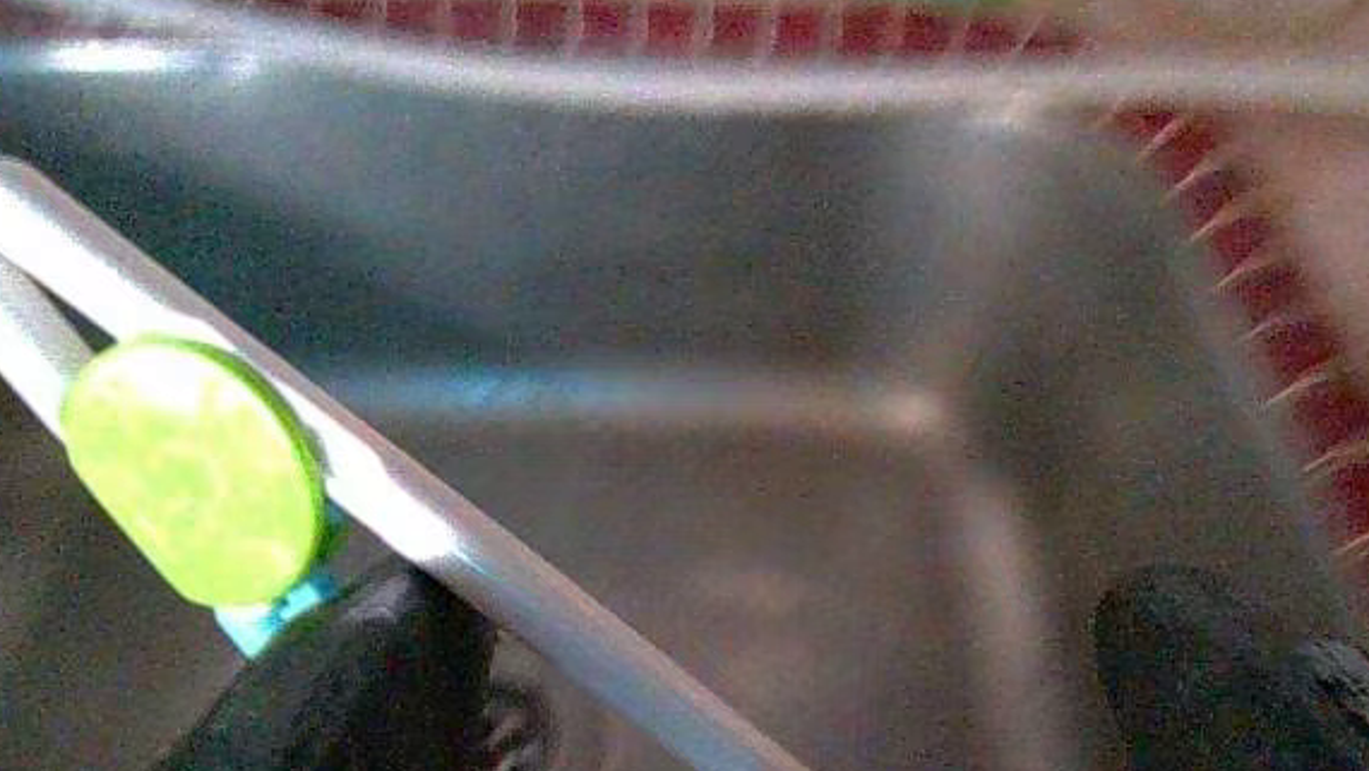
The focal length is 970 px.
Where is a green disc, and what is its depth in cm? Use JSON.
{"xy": [198, 469], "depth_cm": 8.1}
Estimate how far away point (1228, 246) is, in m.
0.236
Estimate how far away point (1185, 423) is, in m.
0.226
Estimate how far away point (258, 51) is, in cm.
26.4
